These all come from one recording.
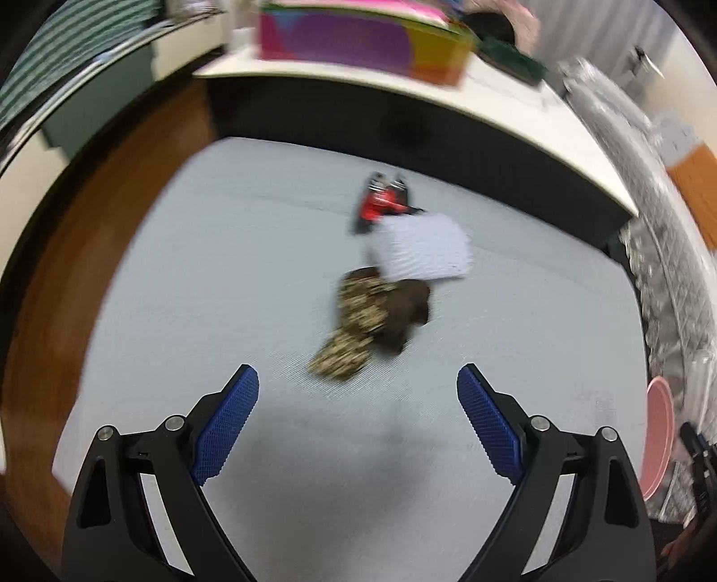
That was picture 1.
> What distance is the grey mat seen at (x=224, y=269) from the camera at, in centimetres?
21.4 cm.
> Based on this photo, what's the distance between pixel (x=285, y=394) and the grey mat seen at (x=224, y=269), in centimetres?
11.6 cm.
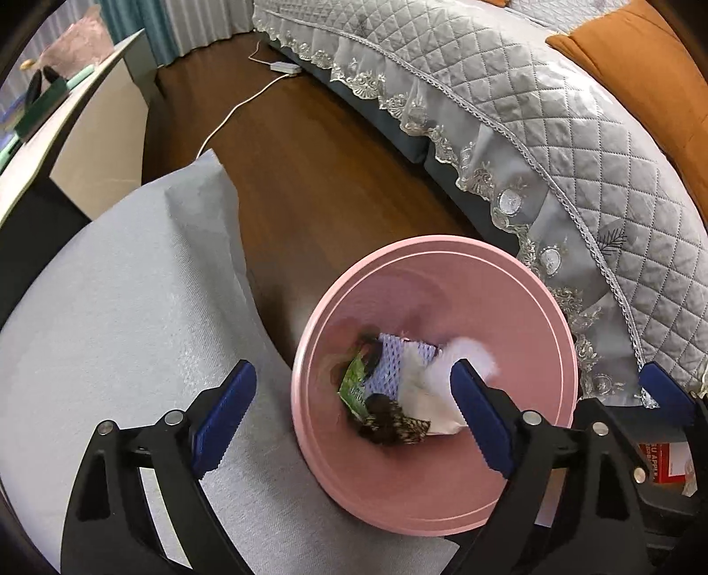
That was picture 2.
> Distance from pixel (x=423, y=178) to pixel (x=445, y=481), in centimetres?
61.5 cm.
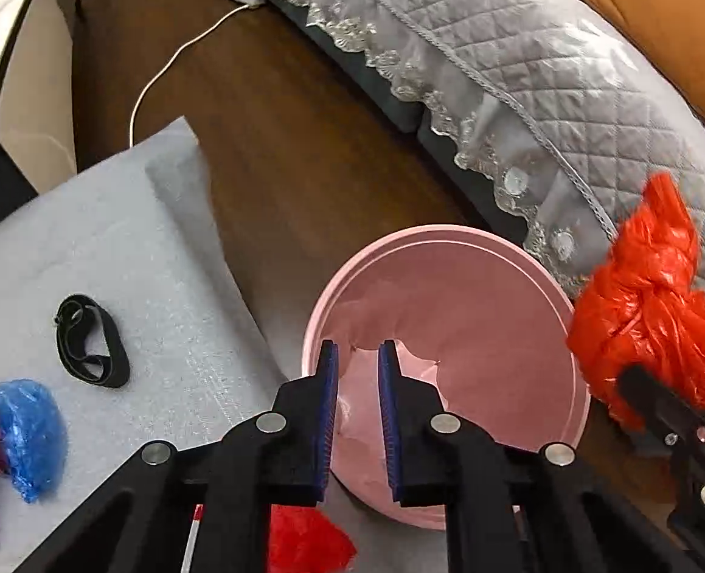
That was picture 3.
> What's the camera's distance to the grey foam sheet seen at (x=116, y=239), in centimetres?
23.6 cm.
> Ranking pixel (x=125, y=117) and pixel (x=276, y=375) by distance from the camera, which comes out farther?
Pixel (x=125, y=117).
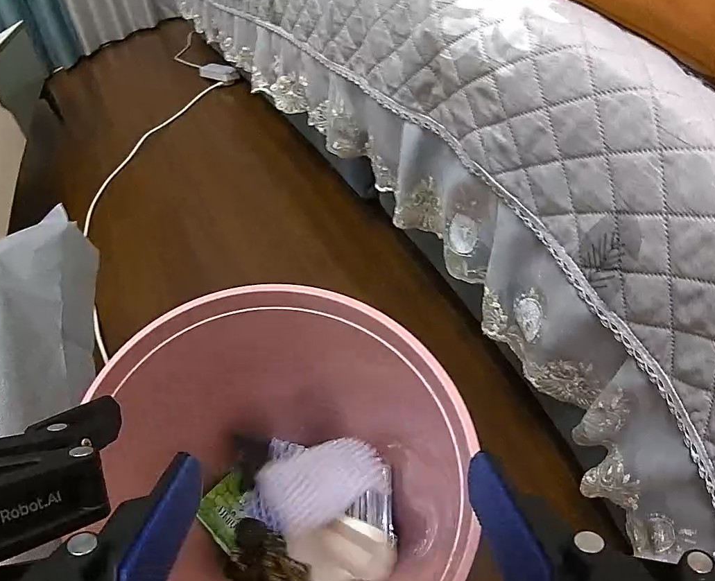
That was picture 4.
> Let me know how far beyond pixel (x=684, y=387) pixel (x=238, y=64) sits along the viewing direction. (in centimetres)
57.6 cm.
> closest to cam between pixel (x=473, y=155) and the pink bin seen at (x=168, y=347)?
The pink bin seen at (x=168, y=347).
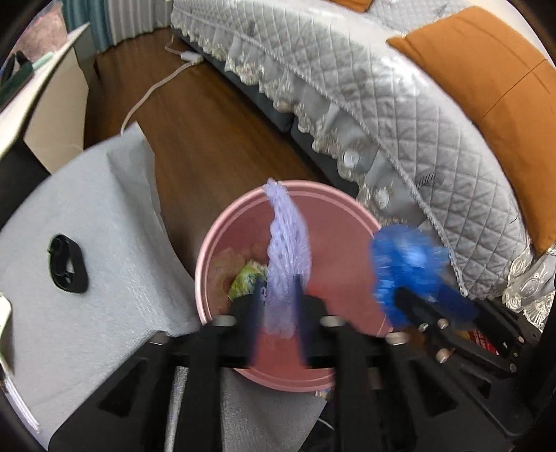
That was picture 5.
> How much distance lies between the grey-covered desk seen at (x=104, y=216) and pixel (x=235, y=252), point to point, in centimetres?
18.7 cm.
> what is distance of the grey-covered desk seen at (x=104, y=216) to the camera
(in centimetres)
17.2 cm.
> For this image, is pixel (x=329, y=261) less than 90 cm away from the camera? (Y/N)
Y.
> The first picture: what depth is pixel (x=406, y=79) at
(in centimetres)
21.7 cm.
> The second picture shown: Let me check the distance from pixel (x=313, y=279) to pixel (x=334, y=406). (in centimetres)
27.0 cm.
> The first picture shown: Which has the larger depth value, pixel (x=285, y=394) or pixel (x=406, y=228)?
Pixel (x=406, y=228).
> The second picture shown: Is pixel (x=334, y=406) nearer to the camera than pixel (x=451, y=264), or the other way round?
Pixel (x=451, y=264).
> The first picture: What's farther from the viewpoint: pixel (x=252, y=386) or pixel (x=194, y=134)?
Pixel (x=194, y=134).
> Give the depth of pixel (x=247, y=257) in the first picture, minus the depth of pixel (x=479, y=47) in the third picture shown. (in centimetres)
-15.9 cm.
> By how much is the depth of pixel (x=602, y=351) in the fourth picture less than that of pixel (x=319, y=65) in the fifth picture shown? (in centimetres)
5.1 cm.
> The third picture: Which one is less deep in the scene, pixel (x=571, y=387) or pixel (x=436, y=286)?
Pixel (x=571, y=387).
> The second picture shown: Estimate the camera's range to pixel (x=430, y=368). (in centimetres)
34.4 cm.
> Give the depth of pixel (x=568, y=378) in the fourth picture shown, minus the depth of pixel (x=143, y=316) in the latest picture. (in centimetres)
19.1 cm.
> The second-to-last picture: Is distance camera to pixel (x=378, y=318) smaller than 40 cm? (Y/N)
Y.
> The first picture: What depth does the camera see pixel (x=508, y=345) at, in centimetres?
21.8 cm.
